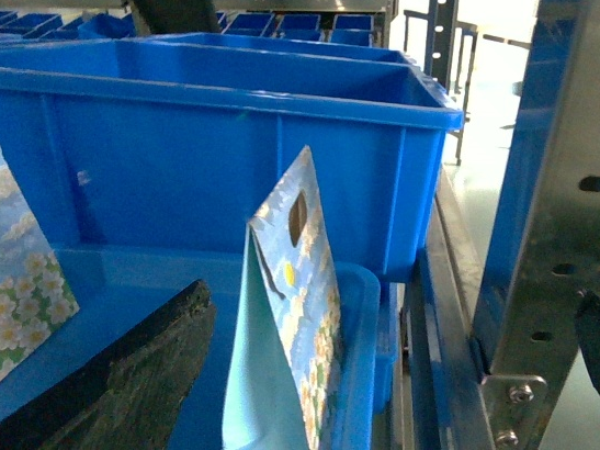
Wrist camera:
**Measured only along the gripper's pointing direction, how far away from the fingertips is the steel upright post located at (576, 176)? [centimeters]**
approximately 9.7 centimeters

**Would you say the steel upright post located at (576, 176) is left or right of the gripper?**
right

